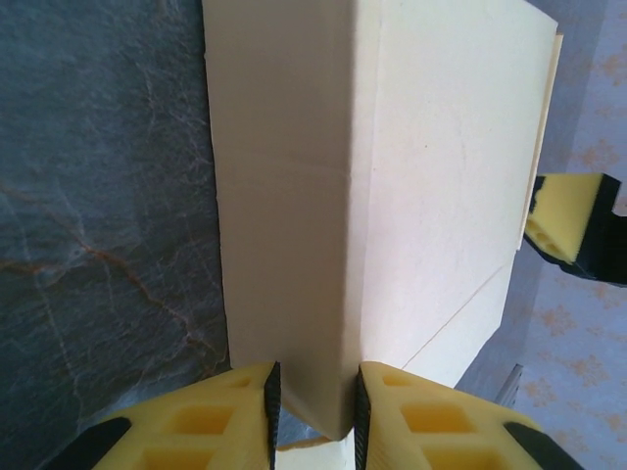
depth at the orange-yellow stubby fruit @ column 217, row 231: no orange-yellow stubby fruit visible
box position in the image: column 411, row 175
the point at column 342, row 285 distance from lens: 0.07 m
